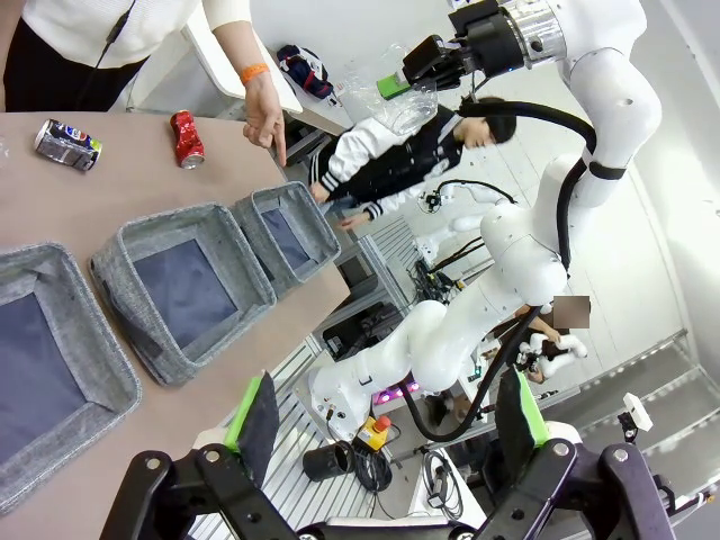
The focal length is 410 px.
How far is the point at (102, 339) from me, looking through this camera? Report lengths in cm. About 41 cm
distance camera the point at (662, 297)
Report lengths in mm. About 2974 mm
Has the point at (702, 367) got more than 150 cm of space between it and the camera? Yep
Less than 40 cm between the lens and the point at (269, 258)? Nope
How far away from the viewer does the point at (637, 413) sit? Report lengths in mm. About 470 mm
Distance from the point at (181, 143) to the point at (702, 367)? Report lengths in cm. About 399 cm
